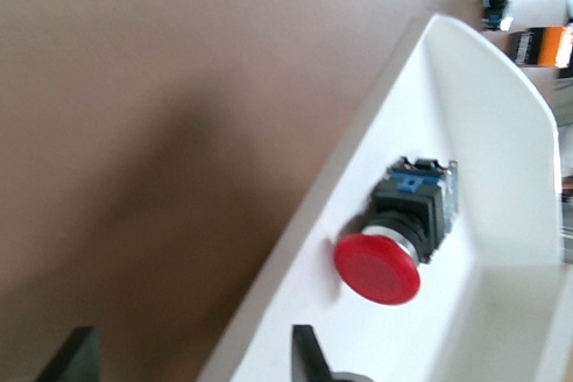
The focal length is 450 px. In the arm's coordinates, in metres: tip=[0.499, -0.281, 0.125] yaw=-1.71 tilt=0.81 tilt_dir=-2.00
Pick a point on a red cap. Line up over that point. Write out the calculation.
Red cap: pixel (372, 262)
Going straight down, the gripper lands at: (195, 344)
Error right in the picture ≈ 0.075 m
Error up in the picture ≈ 0.015 m
Picture right, in the arm's axes = (cos(yaw), sin(yaw)) = (cos(-1.71), sin(-1.71)) = (-0.139, -0.990)
Picture up, in the arm's axes = (-sin(yaw), cos(yaw)) = (0.990, -0.139)
Move = error right * picture right + error up * picture up = 0.075 * (-0.139, -0.990) + 0.015 * (0.990, -0.139) = (0.004, -0.076) m
New position = tip + move = (0.499, -0.281) + (0.004, -0.076) = (0.503, -0.357) m
Distance to move = sqrt(0.004^2 + (-0.076)^2) = 0.076 m
Already lined up (within 0.02 m)? 0.076 >= 0.02, so no
